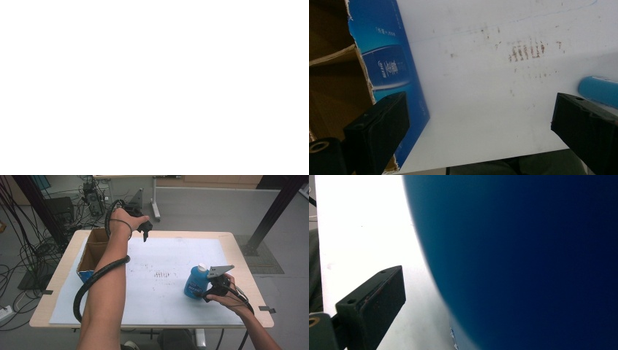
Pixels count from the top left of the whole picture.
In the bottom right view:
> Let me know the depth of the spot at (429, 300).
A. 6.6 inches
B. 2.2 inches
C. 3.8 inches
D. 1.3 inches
A.
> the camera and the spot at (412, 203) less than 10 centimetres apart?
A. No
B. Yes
A.
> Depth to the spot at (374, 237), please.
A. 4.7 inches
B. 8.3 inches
B.
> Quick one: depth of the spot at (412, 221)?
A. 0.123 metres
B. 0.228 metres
B.
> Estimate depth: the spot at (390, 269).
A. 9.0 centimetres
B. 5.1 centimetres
A.
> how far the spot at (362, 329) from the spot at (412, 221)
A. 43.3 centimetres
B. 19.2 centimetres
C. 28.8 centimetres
B.
